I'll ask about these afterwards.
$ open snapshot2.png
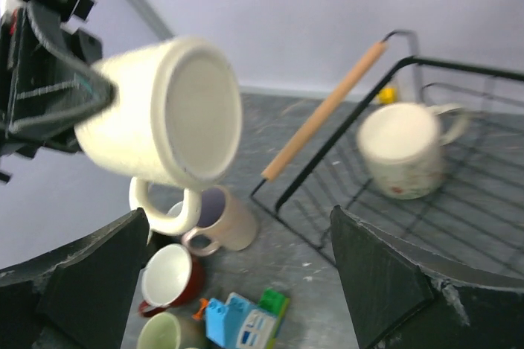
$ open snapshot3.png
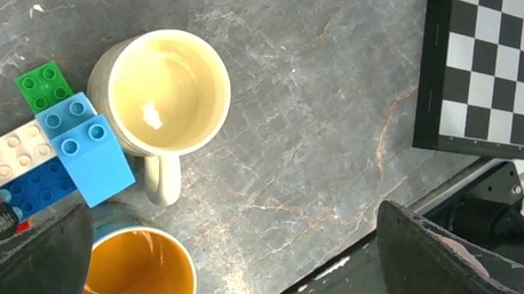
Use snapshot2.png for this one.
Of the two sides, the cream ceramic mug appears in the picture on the right.
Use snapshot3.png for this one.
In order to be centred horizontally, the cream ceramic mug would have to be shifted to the right.
